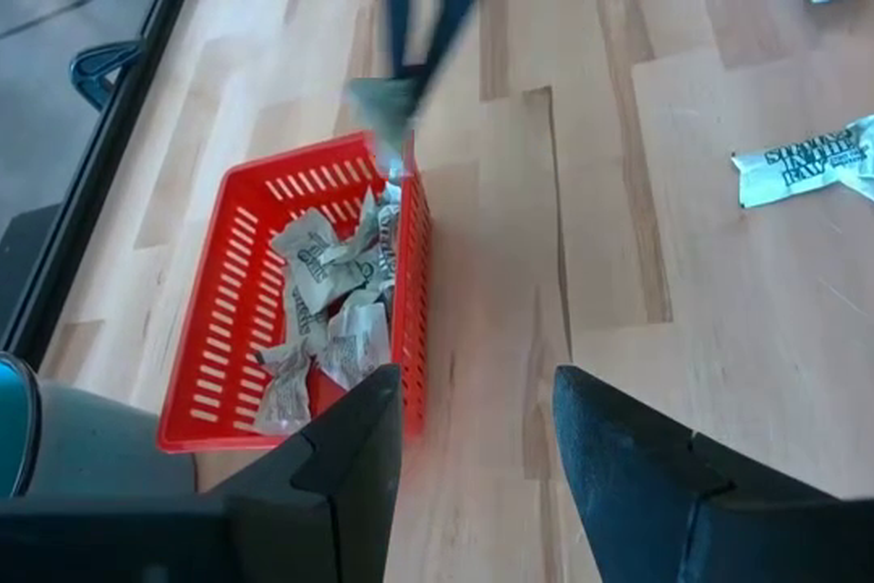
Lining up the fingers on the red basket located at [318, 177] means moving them 72 millimetres left and 20 millimetres up.
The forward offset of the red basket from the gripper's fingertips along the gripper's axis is 188 millimetres.
